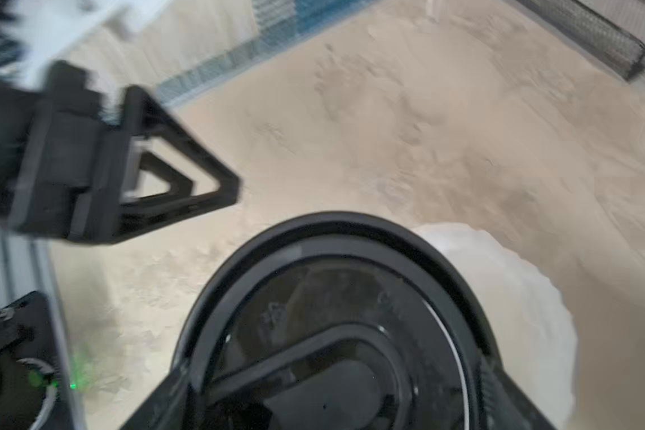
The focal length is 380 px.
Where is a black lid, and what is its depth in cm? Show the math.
Pixel: (335, 340)
Edge pixels: (176, 360), (479, 360)
Size in the image = 479 - 176 = 303 px
Physical size ≈ 7.1 cm
Depth = focal length × physical size / size in the image = 380 × 7.1 / 303 = 8.9 cm
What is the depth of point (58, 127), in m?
0.150
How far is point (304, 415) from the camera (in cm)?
9.1
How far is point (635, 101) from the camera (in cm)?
48.2
